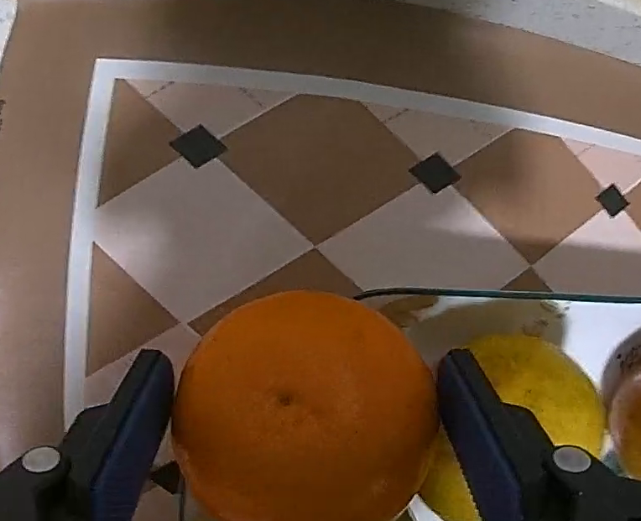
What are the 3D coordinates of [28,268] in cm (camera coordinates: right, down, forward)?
(-10.1, 0.4, 15.8)

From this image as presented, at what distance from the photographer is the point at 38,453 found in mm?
72

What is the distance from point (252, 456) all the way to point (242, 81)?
0.402 ft

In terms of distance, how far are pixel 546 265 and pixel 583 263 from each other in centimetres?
1.8

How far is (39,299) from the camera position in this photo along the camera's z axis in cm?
15.9

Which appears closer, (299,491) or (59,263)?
(299,491)

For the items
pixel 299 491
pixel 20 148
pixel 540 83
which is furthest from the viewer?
pixel 540 83

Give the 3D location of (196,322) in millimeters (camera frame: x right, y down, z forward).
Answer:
(-41, 21, 167)

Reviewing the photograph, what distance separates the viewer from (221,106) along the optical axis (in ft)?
0.540

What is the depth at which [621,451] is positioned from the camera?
0.161 meters

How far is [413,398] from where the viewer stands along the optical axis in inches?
3.91

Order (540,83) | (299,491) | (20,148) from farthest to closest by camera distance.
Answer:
(540,83)
(20,148)
(299,491)

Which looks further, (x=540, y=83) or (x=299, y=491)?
(x=540, y=83)

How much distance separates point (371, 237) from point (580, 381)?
83mm

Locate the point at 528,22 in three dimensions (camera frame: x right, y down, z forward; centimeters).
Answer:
(7.9, -8.8, 16.7)

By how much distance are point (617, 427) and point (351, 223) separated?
0.422 ft

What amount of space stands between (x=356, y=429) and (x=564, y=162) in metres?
0.144

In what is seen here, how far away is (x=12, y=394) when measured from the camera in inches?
6.26

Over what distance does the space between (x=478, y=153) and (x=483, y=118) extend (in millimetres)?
14

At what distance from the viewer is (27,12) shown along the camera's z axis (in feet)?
0.496

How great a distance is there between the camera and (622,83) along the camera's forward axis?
0.602 ft

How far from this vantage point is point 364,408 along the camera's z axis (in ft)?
0.308

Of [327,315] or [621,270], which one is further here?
[621,270]
